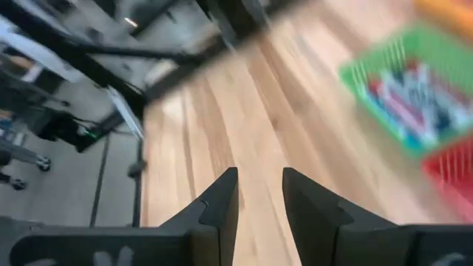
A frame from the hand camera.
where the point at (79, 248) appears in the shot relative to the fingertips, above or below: below
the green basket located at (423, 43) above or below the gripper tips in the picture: above
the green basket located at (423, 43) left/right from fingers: right: 23 centimeters
